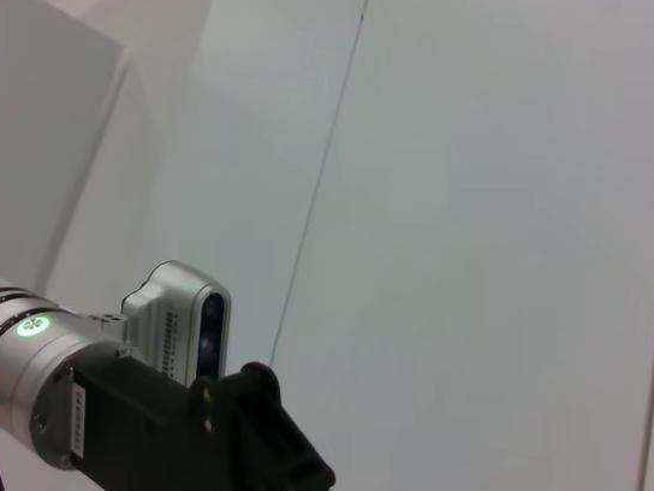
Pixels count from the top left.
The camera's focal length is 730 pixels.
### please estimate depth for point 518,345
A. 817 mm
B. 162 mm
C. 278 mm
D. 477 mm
D. 477 mm

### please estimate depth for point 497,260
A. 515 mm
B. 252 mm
A. 515 mm

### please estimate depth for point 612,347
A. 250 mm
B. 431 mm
B. 431 mm

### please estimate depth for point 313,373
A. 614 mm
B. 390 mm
A. 614 mm

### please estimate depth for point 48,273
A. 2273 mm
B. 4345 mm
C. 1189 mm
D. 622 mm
C. 1189 mm

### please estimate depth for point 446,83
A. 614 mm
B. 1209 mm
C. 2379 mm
A. 614 mm

